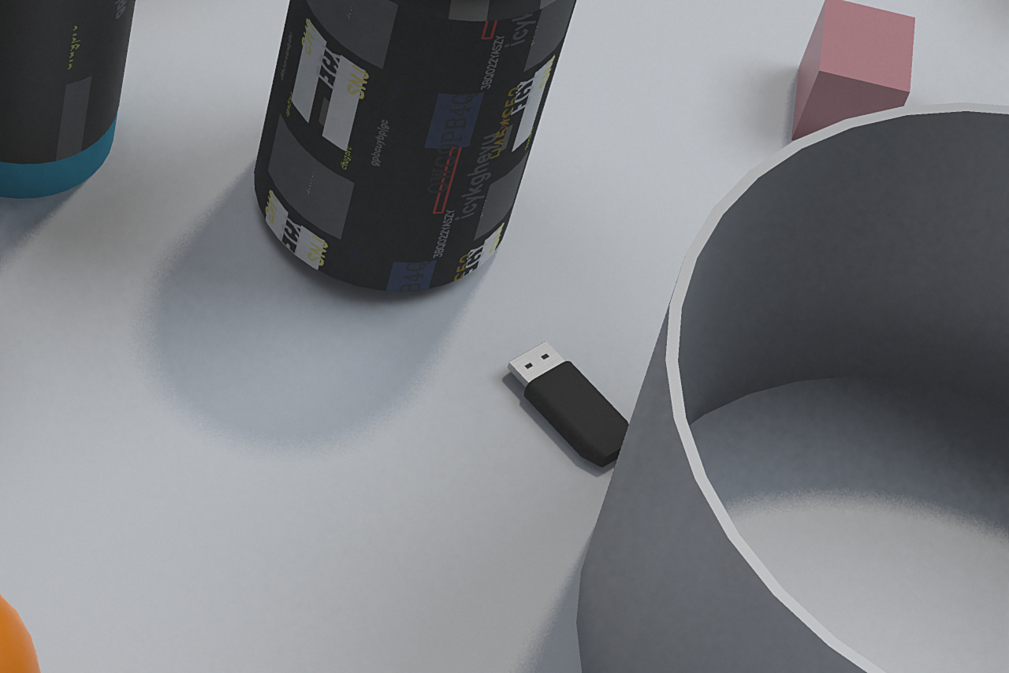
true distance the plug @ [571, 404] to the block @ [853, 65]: 14.8 cm
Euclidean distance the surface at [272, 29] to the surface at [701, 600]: 28.4 cm
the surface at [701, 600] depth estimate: 77.4 cm
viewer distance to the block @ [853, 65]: 97.6 cm
